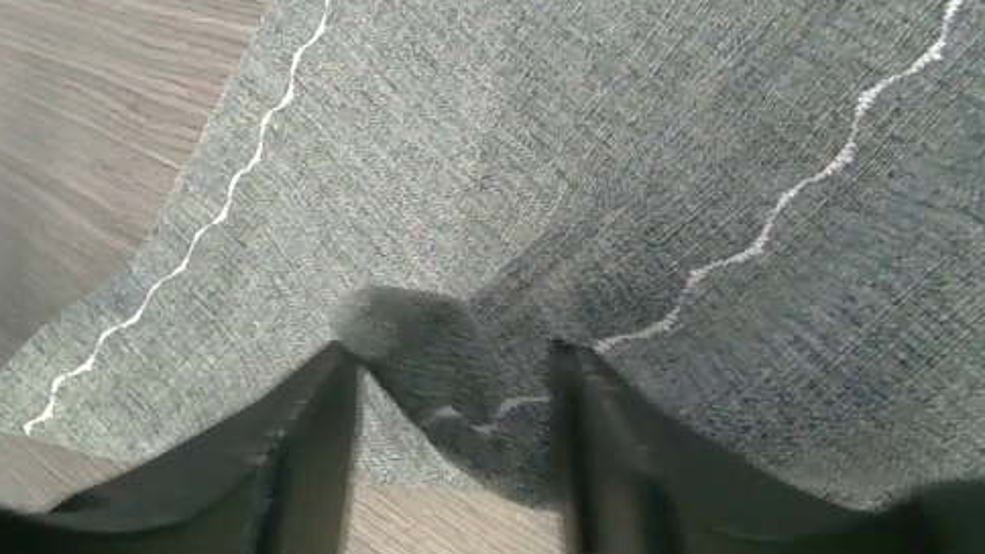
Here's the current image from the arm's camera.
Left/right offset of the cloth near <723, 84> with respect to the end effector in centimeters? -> 5.8 centimetres right
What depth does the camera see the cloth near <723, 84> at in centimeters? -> ~17.3 centimetres
